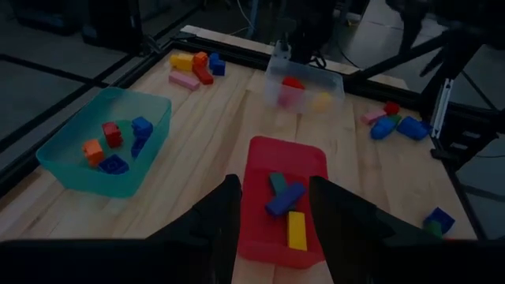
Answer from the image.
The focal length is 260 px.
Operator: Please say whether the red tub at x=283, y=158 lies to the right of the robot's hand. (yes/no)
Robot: Yes
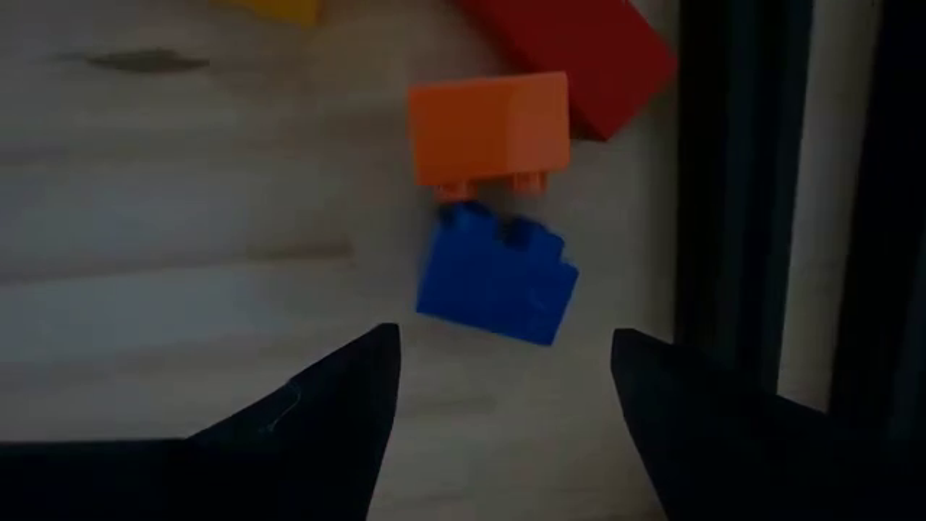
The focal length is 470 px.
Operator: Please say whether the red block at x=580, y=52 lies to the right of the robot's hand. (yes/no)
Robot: Yes
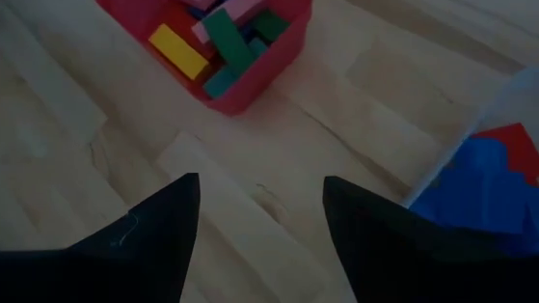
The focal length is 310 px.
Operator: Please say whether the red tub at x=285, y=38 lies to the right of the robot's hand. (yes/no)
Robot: Yes
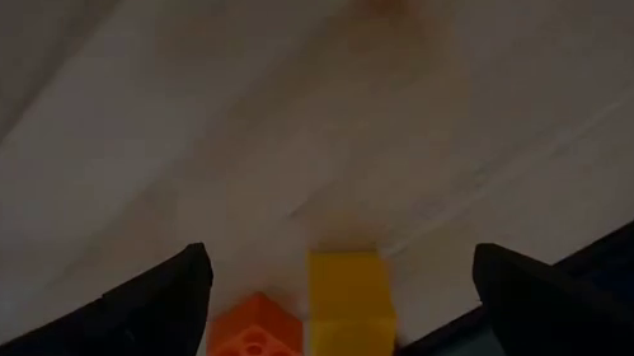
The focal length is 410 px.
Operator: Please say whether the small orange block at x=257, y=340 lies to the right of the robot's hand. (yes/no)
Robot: No
